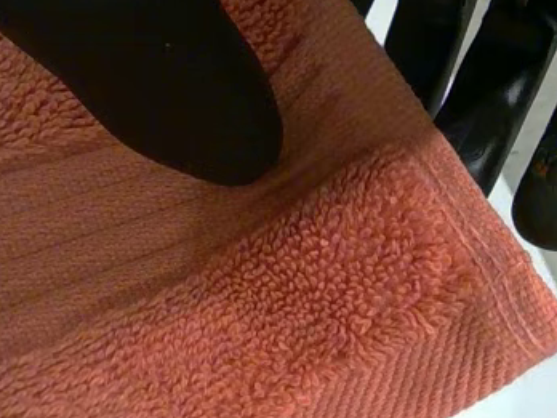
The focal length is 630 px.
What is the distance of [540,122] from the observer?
50.7 cm

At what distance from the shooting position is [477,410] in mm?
310

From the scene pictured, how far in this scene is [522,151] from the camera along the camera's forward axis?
521 mm

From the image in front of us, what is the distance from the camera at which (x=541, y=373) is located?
1.338 feet
